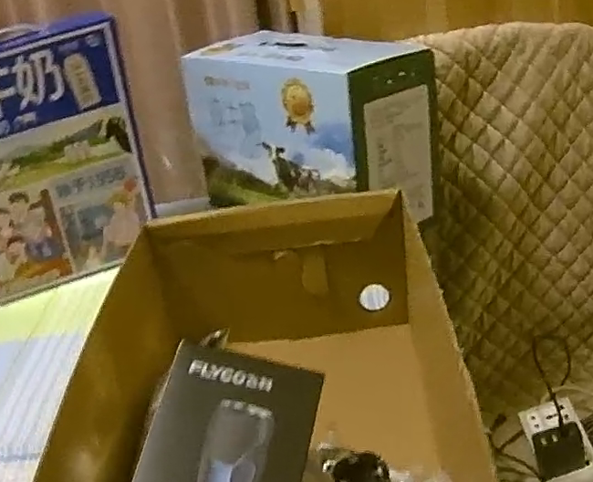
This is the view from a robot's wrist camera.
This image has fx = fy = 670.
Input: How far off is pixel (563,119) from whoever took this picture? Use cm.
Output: 81.4 centimeters
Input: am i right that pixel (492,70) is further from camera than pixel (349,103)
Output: yep
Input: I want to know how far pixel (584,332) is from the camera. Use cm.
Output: 91.2 centimeters
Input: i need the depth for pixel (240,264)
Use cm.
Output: 56.4 centimeters
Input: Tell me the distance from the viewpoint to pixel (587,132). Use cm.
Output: 81.9 centimeters
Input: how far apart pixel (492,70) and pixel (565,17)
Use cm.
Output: 13.9 centimeters
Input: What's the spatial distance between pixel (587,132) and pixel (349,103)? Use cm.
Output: 37.9 centimeters
